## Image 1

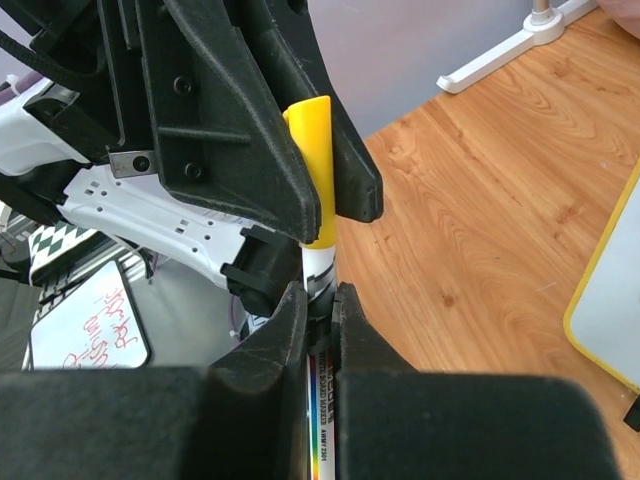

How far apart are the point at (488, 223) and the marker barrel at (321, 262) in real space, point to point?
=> 44.3cm.
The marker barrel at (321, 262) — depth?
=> 12.6cm.
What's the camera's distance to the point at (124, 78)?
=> 15.8cm.
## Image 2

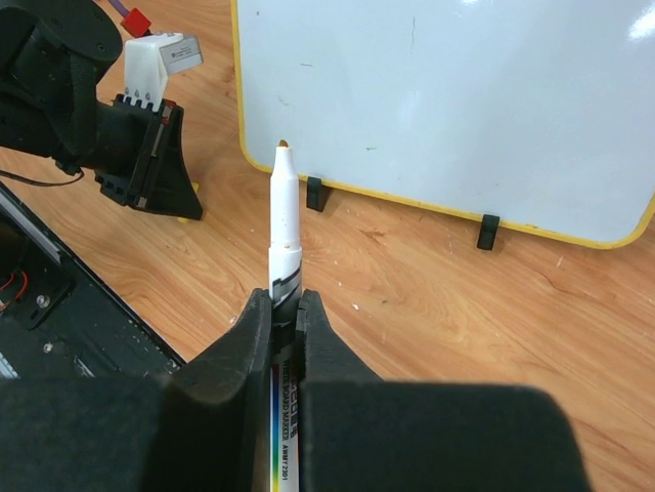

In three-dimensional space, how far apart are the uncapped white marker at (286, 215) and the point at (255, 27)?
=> 30.0cm.
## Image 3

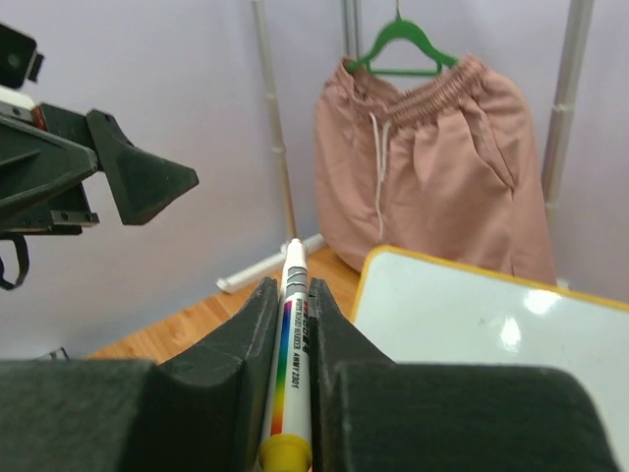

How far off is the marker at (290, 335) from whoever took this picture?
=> 10.9cm.
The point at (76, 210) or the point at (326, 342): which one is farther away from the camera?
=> The point at (76, 210).
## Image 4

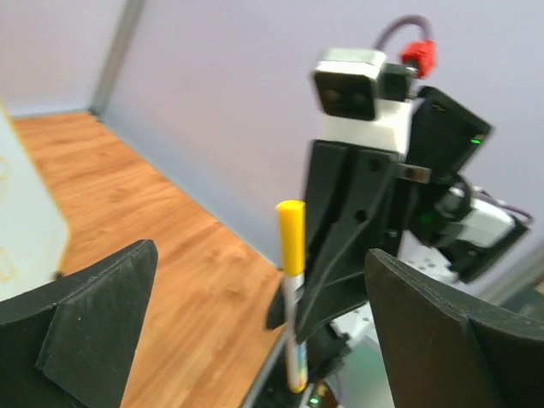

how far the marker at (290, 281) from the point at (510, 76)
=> 65.7cm.
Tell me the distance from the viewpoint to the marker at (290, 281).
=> 19.5cm.
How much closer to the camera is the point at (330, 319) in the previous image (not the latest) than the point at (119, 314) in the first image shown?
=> 63.6cm.
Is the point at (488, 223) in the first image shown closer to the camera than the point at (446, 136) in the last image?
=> No.
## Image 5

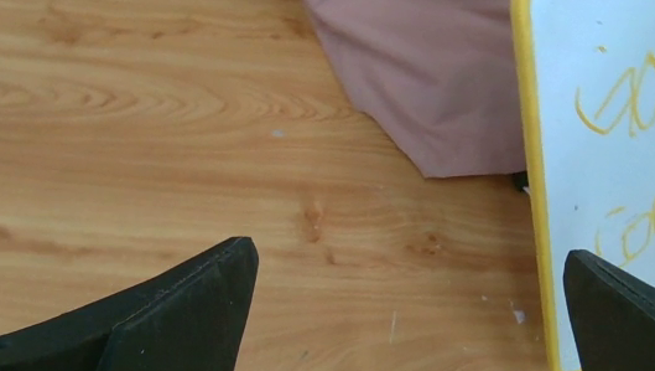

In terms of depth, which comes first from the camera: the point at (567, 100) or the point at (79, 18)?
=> The point at (567, 100).
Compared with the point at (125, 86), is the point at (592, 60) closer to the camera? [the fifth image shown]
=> Yes.
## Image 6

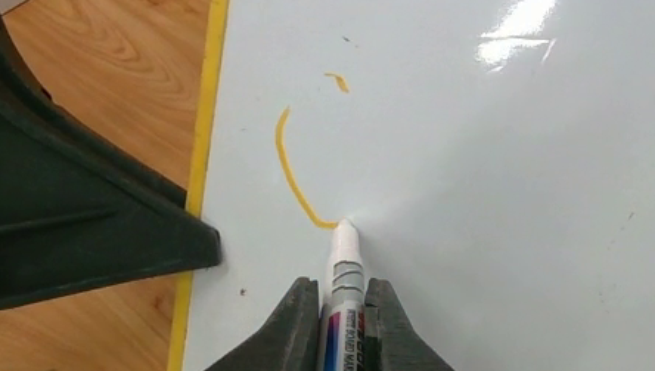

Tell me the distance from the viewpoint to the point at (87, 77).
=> 49.8cm.
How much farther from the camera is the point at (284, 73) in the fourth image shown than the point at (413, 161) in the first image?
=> 14.9cm.
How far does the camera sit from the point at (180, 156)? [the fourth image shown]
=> 94.8cm.
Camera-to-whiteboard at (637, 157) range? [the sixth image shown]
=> 16.1cm.
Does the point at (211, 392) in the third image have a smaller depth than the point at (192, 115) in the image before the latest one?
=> Yes.
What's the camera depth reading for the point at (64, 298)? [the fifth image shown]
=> 38.3cm.
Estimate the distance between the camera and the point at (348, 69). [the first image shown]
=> 67.9cm.
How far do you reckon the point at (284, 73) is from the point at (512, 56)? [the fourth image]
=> 41.3cm.
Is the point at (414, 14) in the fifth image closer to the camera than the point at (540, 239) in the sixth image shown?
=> No.
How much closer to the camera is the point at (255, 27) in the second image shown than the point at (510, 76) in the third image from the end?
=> 28.3cm.
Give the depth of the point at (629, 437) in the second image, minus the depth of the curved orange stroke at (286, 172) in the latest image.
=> 12.8cm.
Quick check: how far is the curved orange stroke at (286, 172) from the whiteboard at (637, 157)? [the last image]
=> 10.0cm.
